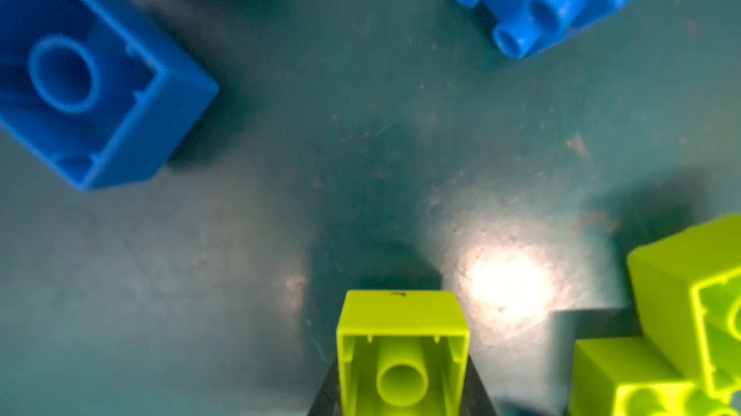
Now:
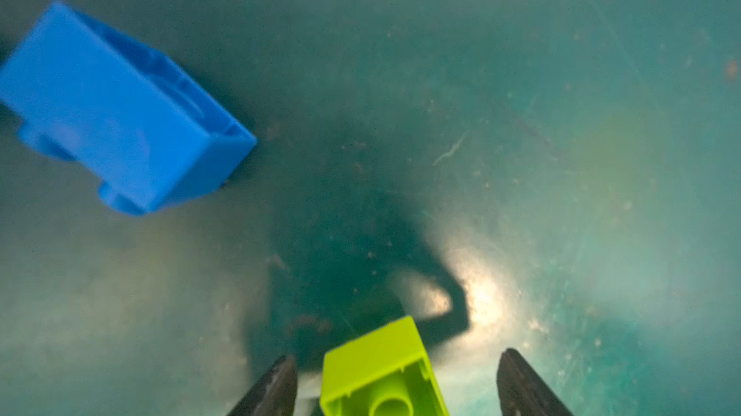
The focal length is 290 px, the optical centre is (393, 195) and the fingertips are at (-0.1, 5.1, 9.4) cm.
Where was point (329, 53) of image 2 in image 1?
out of view
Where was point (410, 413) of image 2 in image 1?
out of view
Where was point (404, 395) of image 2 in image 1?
out of view
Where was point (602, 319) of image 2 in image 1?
out of view
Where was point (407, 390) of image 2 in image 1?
out of view
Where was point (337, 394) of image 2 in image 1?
[711, 281]
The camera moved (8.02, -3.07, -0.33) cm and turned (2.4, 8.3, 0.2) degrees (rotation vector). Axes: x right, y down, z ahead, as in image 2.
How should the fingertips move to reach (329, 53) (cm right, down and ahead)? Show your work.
Match in image 1: out of view, so can't triangulate
Estimated depth ≈ 8.8 cm
Right of the camera ≈ -1.9 cm
Down from the camera ≈ -4.0 cm
From the fingertips = (right, down, depth) − fingertips = (-1.9, -4.0, 8.8) − (-0.1, 5.1, 9.4) = (-1.8, -9.1, -0.6) cm
If I closed now, would that point be between the fingertips? no
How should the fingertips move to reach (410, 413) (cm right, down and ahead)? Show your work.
Match in image 1: out of view, so can't triangulate
Estimated depth ≈ 8.7 cm
Right of the camera ≈ 0.5 cm
Down from the camera ≈ 6.1 cm
From the fingertips = (right, down, depth) − fingertips = (0.5, 6.1, 8.7) − (-0.1, 5.1, 9.4) = (0.6, 1.0, -0.7) cm
If I closed now, would that point be between the fingertips? yes
